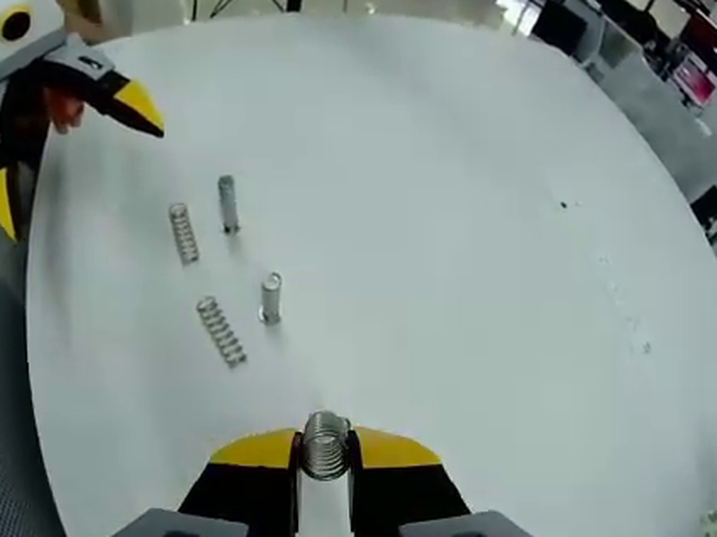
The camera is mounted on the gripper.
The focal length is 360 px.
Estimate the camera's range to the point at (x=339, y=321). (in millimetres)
approx. 265 millimetres
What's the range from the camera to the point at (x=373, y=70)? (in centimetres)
approx. 45.3 centimetres
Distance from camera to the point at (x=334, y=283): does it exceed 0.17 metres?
yep
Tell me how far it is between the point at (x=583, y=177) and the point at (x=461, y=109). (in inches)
approx. 8.7 inches
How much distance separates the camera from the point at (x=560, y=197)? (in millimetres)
approx. 420 millimetres
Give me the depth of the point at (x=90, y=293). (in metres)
approx. 0.223 metres
